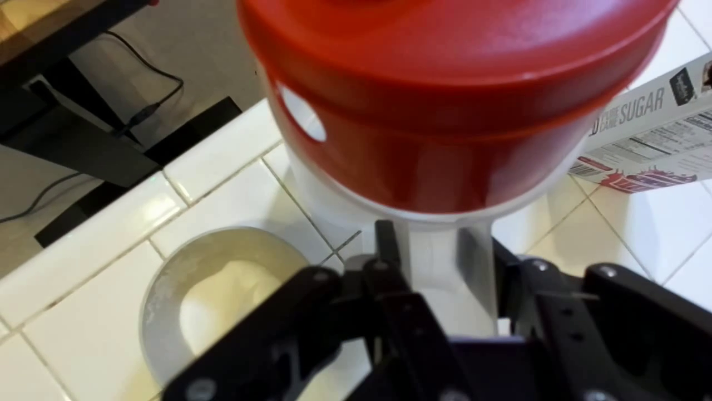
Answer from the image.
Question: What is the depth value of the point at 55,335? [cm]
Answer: 31.2 centimeters

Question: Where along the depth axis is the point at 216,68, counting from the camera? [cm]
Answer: 122.3 centimeters

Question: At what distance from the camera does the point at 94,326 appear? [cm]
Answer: 31.7 centimeters

